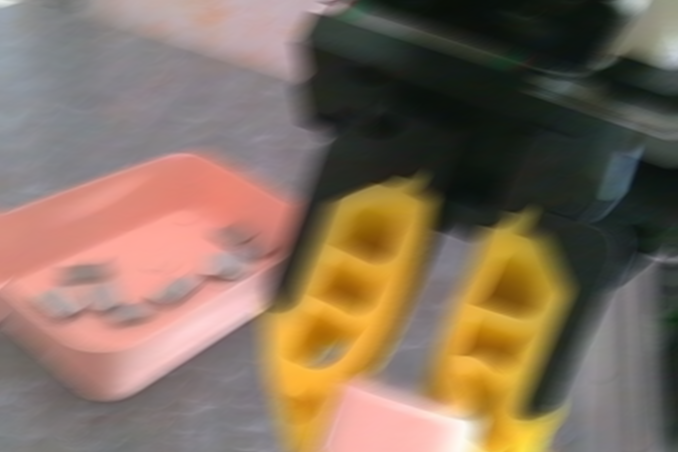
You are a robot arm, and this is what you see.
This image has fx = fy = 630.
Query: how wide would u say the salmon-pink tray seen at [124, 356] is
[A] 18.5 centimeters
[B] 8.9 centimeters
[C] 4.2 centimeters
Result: A
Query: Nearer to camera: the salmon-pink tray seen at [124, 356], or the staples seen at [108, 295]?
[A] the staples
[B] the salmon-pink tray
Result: B
